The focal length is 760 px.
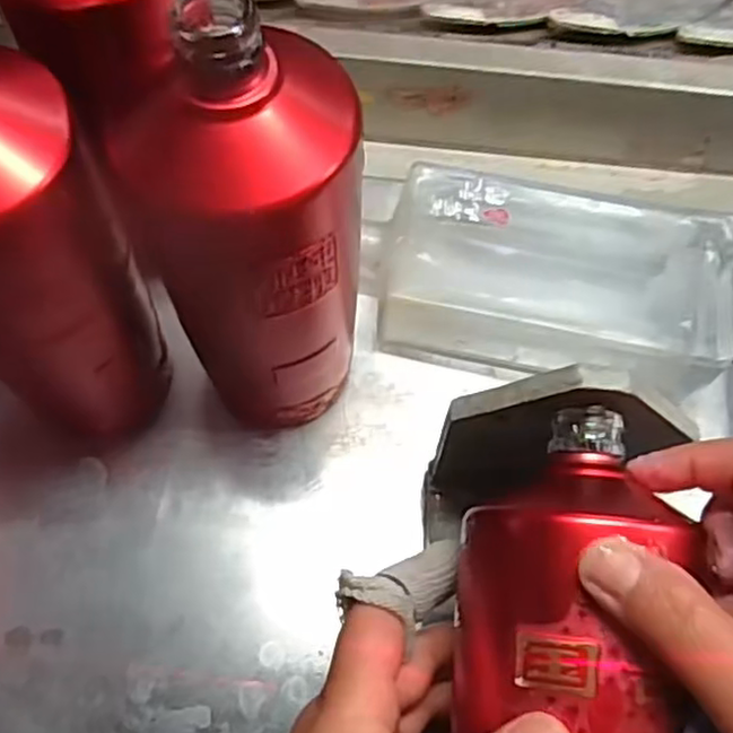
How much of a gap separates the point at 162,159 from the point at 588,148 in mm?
339

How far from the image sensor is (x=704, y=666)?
0.200 m

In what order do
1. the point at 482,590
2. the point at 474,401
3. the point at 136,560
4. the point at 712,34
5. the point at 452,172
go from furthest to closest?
1. the point at 712,34
2. the point at 452,172
3. the point at 136,560
4. the point at 474,401
5. the point at 482,590

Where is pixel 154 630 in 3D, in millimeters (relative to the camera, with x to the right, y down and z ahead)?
(-101, 125, 349)

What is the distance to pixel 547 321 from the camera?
379 mm

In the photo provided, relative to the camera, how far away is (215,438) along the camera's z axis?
39.4 centimetres

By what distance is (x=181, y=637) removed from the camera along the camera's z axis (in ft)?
1.141

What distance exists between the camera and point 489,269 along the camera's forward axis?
38.6 centimetres

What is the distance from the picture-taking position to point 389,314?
1.296 ft

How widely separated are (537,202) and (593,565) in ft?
0.771

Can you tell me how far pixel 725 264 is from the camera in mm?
399

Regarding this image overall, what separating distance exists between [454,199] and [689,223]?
12.2 cm

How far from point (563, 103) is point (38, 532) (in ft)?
1.313

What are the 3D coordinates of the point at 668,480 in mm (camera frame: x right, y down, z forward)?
(103, 39, 261)

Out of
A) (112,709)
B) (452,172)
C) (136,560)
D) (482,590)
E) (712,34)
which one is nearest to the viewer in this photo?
(482,590)

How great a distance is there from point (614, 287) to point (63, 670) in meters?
0.323

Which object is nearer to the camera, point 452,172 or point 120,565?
point 120,565

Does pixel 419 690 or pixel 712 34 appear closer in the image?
pixel 419 690

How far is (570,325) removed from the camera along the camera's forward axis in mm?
379

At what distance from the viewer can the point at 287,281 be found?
27.1cm

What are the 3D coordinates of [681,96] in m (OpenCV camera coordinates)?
(0.188, -0.160, 0.471)

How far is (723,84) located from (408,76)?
0.585 ft

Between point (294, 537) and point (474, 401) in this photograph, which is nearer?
point (474, 401)
